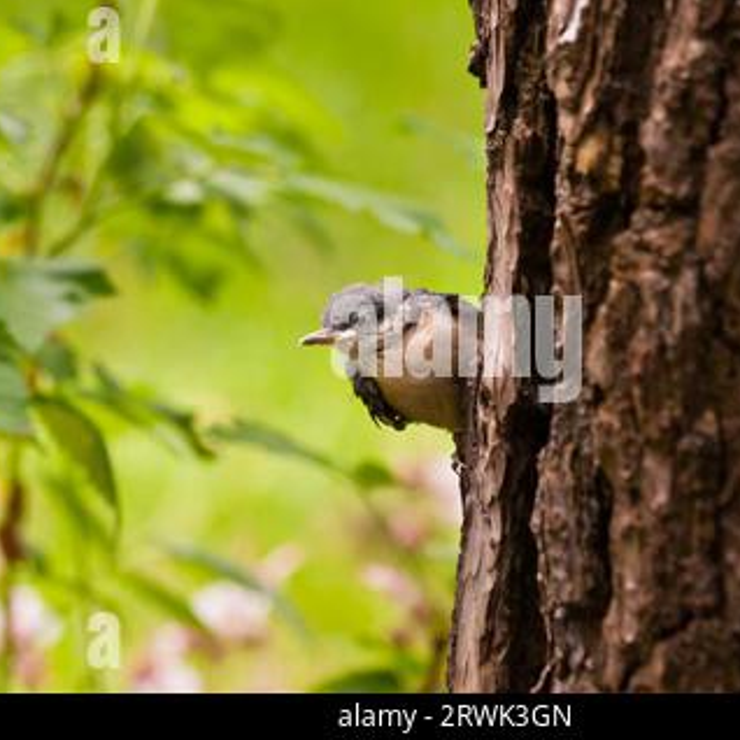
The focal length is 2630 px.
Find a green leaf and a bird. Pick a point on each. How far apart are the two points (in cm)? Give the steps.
Green leaf: pixel (373, 208), depth ≈ 114.7 cm
Bird: pixel (403, 352), depth ≈ 97.6 cm
Gap in the image plane ≈ 6.6 cm
Depth gap = 114.7 - 97.6 = 17.1 cm
Total distance = sqrt(gap in the image plane^2 + depth gap^2) = sqrt(6.6^2 + 17.1^2) = 18.3 cm
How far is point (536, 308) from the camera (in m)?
0.896
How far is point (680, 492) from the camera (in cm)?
84.6
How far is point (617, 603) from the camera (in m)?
0.862
